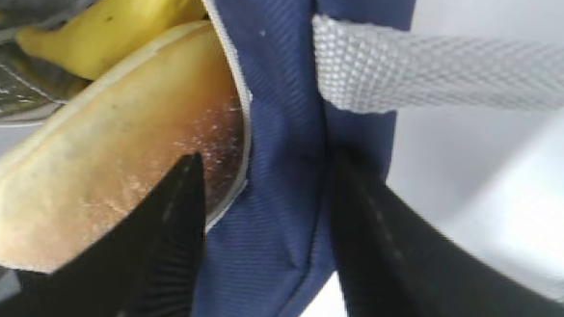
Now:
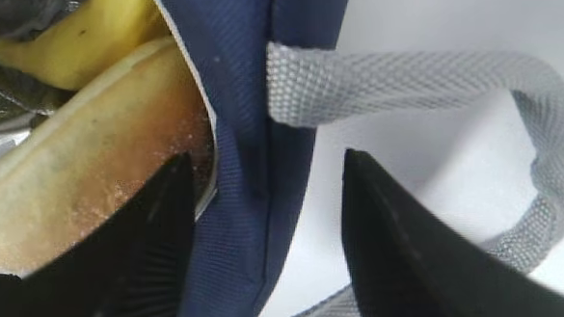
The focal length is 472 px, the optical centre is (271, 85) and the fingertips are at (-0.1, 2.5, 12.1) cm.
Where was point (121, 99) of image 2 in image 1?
[144, 84]
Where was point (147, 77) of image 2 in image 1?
[172, 62]
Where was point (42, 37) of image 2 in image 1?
[69, 25]
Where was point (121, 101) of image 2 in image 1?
[144, 86]
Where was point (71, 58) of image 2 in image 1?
[97, 45]
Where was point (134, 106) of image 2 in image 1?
[157, 92]
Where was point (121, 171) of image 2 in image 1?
[139, 162]
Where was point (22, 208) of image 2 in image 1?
[33, 197]
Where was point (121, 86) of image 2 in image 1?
[144, 70]
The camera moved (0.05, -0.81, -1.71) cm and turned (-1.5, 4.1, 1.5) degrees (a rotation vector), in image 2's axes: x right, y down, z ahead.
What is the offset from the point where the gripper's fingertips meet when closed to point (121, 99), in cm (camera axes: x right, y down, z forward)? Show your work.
In image 1: (144, 84)
Lens distortion: small
Corrected for the turn = (144, 84) rotated by (1.5, -4.1, -1.5) degrees = (107, 75)
Parallax in y = 75 - 99 = -24 px
Pixels from centre = 75 - 85 = -10 px
Depth = (focal length × move down - pixels from centre × move ahead) / parallax = (472 × (-0.81) - (-10) × (-1.71)) / (-24) = (-382.32 - 17.1) / (-24) = -399.42 / (-24) = 16.6 cm
Right of the camera = (x - centre x) × depth / focal length = (121 - 271) × 16.6 / 472 = -5.3 cm
Down from the camera = (y - centre y) × depth / focal length = (99 - 85) × 16.6 / 472 = 0.5 cm
Offset = (right, down, depth) - fingertips = (-5.3, 0.5, 16.6) - (-0.1, 2.5, 12.1) = (-5.2, -2.0, 4.5) cm
Between the fingers? no
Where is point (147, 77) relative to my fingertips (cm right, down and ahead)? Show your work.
In image 1: (172, 62)
Lens distortion: small
Corrected for the turn = (172, 62) rotated by (1.5, -4.1, -1.5) degrees = (135, 52)
Parallax in y = 52 - 77 = -25 px
Pixels from centre = 52 - 85 = -33 px
Depth = (focal length × move down - pixels from centre × move ahead) / parallax = (472 × (-0.81) - (-33) × (-1.71)) / (-25) = (-382.32 - 56.43) / (-25) = -438.75 / (-25) = 17.6 cm
Right of the camera = (x - centre x) × depth / focal length = (147 - 271) × 17.6 / 472 = -4.6 cm
Down from the camera = (y - centre y) × depth / focal length = (77 - 85) × 17.6 / 472 = -0.3 cm
Offset = (right, down, depth) - fingertips = (-4.6, -0.3, 17.6) - (-0.1, 2.5, 12.1) = (-4.5, -2.8, 5.5) cm
Between the fingers? no
